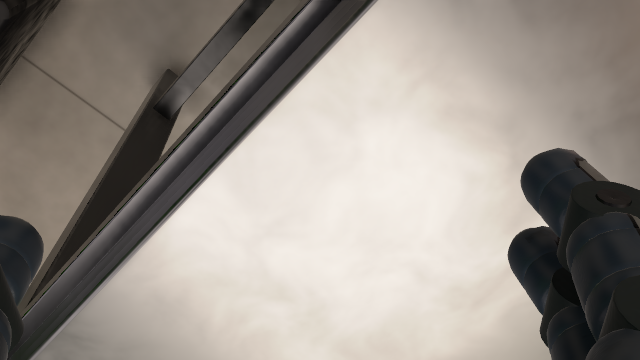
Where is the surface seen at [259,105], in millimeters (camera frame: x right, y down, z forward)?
(-34, -42, 307)

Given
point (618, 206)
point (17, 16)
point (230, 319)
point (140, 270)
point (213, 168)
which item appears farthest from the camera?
point (17, 16)

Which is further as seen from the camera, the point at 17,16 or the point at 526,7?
the point at 17,16

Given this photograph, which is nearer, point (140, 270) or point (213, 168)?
point (213, 168)

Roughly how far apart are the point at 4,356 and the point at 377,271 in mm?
278

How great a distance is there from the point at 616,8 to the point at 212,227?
0.25 m

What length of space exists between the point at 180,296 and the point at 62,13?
0.93 metres

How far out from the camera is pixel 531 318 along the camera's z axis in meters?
0.38

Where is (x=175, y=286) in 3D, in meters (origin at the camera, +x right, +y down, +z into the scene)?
(-0.092, 0.068, 0.347)

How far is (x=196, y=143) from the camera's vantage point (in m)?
0.36

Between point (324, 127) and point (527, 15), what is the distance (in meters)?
0.12

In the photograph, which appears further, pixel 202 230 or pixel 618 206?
pixel 202 230

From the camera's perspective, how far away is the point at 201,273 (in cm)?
34.3

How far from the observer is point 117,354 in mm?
372

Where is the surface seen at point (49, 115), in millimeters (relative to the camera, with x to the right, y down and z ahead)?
(-582, -139, 1171)

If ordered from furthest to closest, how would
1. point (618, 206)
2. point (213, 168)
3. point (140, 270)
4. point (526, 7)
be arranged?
point (140, 270) → point (213, 168) → point (526, 7) → point (618, 206)

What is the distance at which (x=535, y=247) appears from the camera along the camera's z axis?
11.6 centimetres

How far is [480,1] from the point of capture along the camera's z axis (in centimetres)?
27.2

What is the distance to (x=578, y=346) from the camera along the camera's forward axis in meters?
0.09

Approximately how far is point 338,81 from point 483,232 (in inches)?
5.38

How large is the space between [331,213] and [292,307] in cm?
7.7

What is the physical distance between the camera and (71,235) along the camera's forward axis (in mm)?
606

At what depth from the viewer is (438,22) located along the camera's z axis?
275mm
